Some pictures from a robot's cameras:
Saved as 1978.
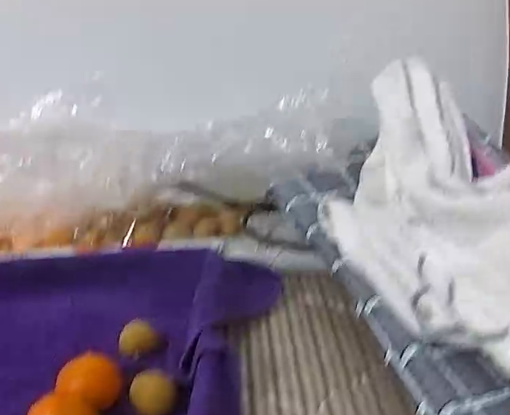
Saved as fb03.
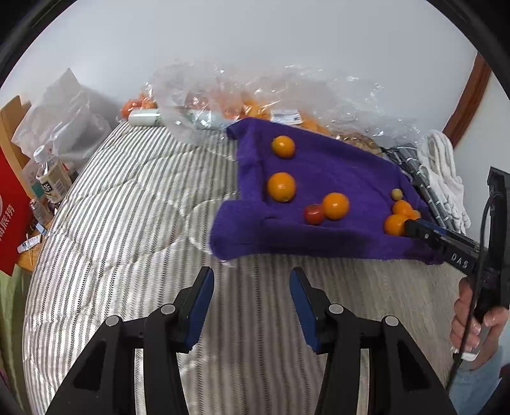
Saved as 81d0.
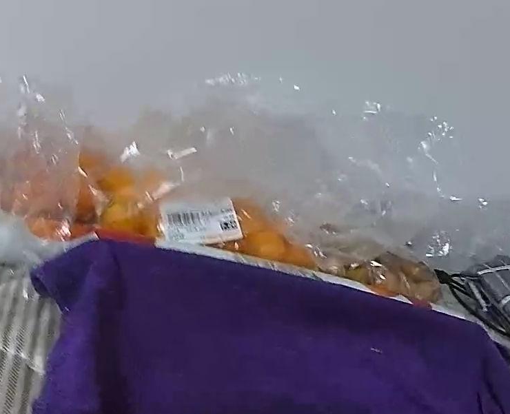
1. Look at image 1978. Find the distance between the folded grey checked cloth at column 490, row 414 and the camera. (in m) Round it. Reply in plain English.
Around 0.21 meters.
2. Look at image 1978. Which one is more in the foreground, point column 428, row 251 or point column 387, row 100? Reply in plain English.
Should be point column 428, row 251.
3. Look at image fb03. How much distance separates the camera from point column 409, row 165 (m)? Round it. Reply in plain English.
Somewhere near 0.36 meters.
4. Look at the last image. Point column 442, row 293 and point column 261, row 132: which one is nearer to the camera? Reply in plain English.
Looks like point column 261, row 132.
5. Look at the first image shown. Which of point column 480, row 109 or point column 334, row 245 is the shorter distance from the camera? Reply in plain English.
Point column 334, row 245, I think.
